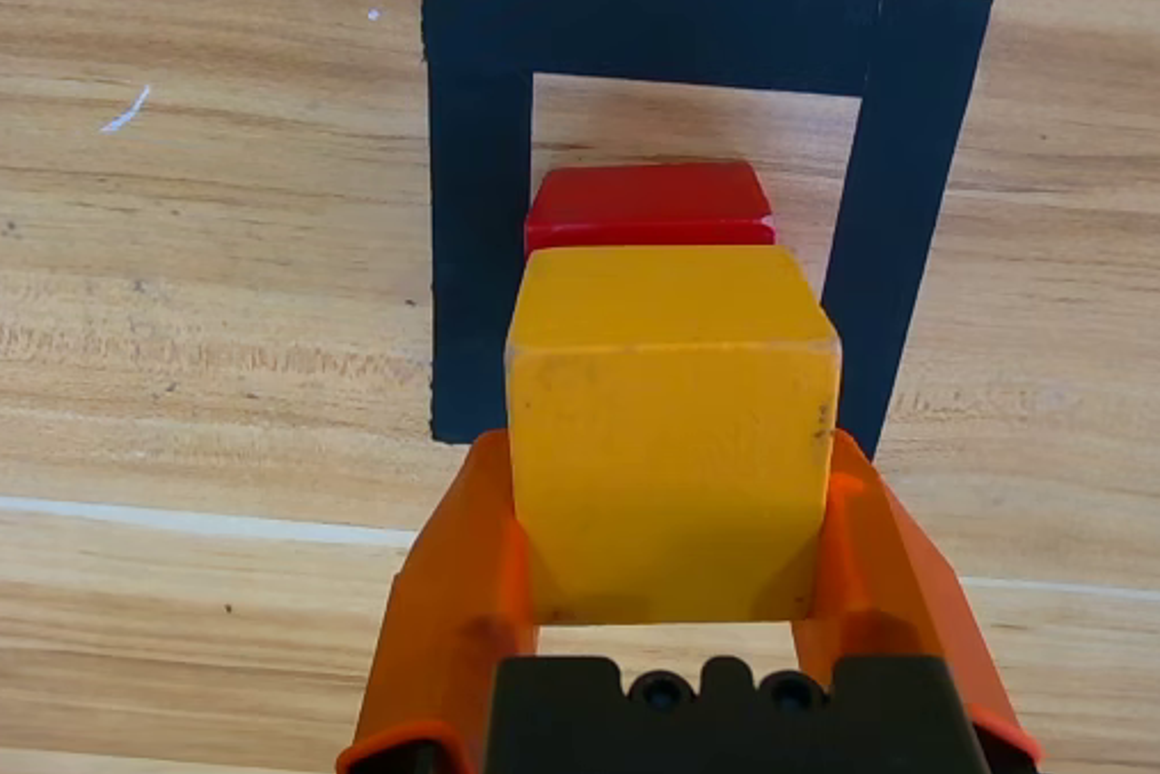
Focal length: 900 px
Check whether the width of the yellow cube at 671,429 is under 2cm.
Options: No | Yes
No
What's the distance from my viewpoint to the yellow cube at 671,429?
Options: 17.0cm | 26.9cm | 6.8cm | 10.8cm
10.8cm
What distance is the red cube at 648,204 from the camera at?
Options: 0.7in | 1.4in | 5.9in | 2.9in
5.9in
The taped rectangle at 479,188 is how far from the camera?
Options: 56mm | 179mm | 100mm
179mm
